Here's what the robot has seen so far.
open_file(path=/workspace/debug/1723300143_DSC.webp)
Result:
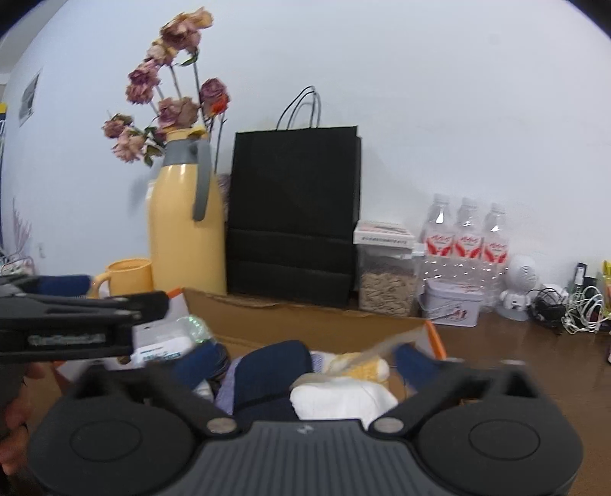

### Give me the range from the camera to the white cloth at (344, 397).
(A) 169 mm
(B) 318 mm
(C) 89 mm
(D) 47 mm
A

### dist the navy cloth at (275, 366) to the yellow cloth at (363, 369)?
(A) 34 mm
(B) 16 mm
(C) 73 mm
C

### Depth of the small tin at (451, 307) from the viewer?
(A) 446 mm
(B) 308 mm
A

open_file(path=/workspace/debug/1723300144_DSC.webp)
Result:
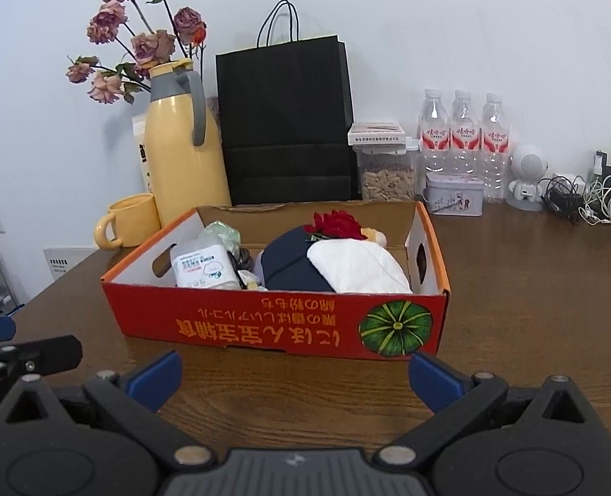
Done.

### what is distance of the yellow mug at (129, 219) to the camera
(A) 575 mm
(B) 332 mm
A

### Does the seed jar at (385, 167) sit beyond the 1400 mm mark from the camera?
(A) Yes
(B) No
B

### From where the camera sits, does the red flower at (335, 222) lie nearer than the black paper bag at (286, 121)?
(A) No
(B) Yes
B

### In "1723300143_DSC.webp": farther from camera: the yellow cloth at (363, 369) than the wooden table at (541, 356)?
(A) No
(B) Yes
A

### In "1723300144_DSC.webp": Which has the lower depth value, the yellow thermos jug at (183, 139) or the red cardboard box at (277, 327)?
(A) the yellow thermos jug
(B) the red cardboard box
B

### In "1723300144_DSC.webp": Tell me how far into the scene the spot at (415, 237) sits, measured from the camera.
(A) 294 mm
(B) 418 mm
B

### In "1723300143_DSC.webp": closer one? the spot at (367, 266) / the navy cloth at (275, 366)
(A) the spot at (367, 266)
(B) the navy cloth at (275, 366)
B

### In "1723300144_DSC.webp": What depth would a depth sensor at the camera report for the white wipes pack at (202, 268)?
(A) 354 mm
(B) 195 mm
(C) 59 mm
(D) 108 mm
A

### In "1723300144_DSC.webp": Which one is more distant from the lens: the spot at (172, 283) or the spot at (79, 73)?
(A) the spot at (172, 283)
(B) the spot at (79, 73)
B

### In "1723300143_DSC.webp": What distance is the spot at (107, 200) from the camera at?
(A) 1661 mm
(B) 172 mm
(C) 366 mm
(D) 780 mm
D

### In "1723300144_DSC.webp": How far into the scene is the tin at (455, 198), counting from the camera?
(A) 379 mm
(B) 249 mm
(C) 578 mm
C

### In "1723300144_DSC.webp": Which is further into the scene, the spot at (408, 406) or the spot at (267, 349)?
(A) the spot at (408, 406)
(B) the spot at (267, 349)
B

